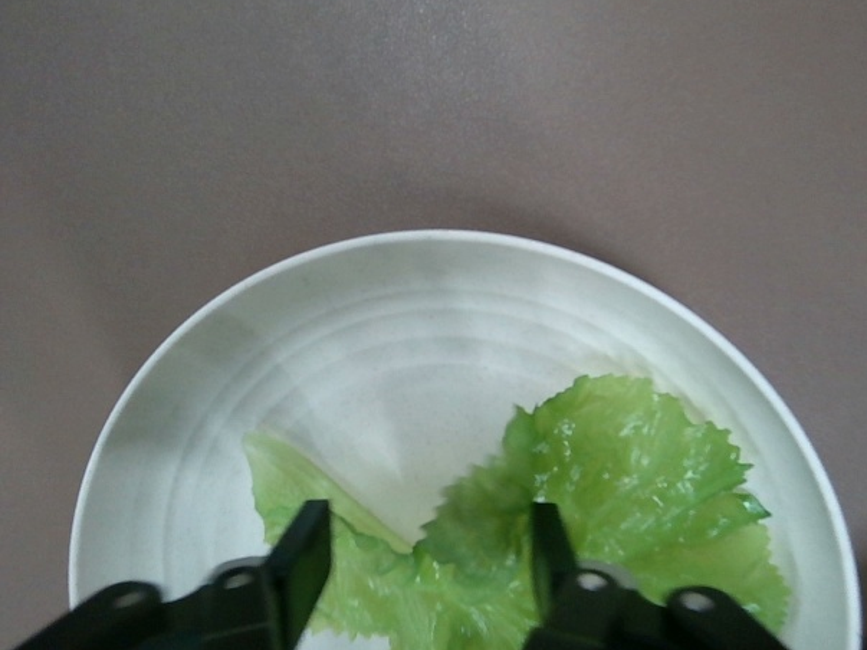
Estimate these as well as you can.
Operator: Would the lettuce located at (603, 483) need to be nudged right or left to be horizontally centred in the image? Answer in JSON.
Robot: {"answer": "left"}
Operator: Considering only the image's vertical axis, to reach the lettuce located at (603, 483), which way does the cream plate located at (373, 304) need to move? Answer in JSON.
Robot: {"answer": "down"}
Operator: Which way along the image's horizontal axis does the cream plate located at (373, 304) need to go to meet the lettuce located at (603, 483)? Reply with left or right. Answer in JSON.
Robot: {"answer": "right"}
